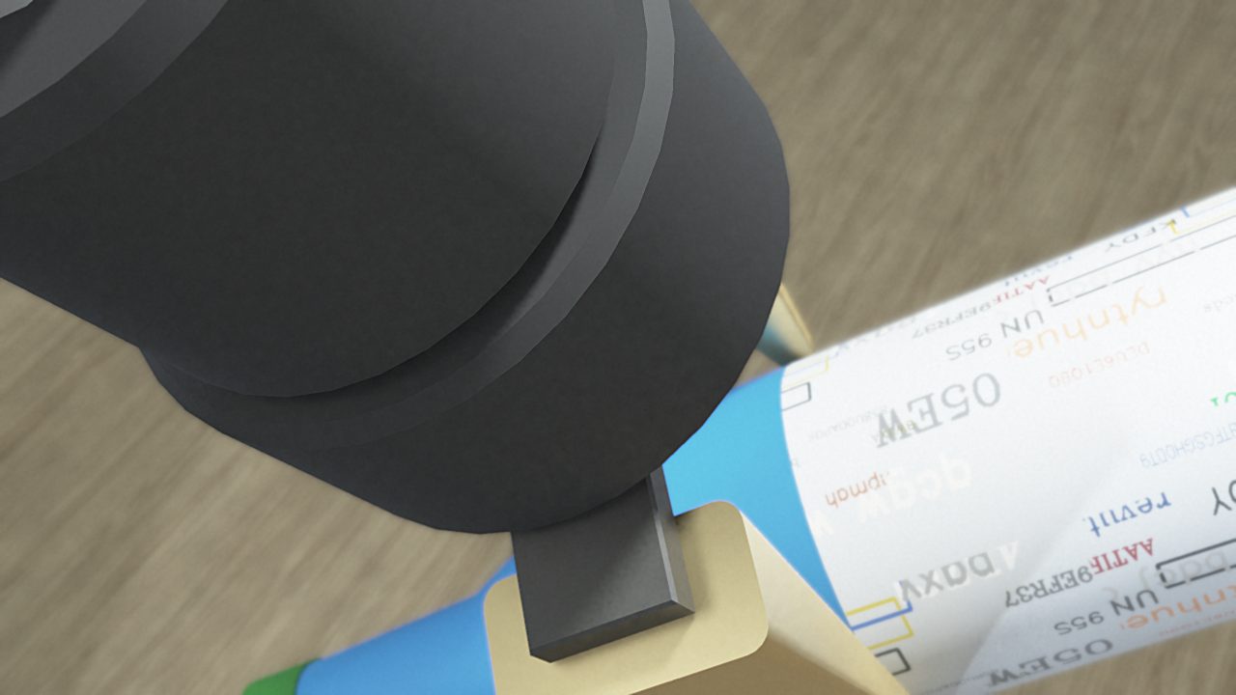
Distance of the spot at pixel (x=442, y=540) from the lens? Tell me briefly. Maybe 1732 millimeters.
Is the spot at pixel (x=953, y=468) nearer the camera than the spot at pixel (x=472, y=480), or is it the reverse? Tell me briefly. The nearer one is the spot at pixel (x=472, y=480).
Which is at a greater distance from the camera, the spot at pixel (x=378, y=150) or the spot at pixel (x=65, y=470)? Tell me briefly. The spot at pixel (x=65, y=470), by depth.
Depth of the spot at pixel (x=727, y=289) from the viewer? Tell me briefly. It's about 166 millimeters away.
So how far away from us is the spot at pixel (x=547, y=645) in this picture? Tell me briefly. It's 176 millimeters away.
